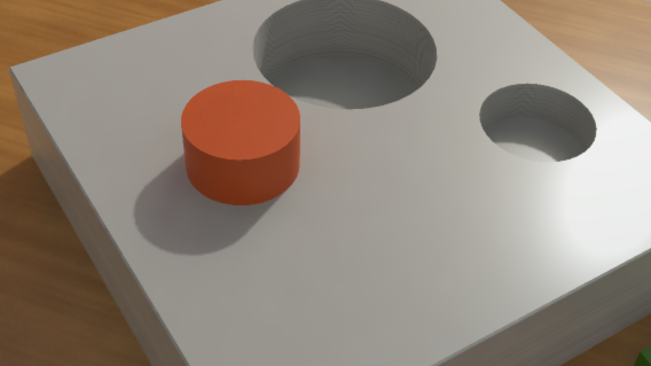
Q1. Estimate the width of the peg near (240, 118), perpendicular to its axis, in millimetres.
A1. 29 millimetres

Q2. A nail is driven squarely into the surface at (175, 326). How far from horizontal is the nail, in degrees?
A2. 90°

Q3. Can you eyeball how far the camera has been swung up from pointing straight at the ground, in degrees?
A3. 44°

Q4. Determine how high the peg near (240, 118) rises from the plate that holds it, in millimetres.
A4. 16 millimetres

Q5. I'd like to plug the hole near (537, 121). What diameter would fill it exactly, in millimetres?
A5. 32 millimetres

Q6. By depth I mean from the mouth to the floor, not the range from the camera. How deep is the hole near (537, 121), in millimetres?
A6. 13 millimetres

